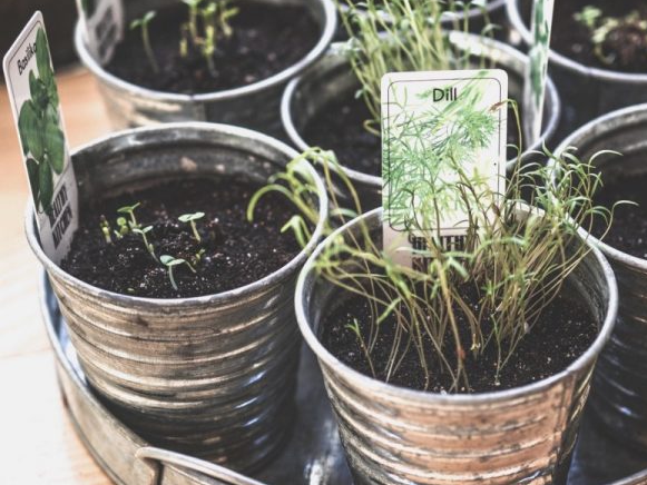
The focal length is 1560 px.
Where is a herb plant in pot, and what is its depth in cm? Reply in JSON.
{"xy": [462, 346], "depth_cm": 54.6}
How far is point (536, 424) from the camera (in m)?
0.502
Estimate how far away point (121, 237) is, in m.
0.583
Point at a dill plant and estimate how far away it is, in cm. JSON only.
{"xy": [467, 274], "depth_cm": 50.6}
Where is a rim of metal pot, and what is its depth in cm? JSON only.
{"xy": [454, 396], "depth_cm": 48.6}
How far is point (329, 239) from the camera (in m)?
0.507
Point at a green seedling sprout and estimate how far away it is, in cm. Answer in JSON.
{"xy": [145, 36], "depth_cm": 69.1}
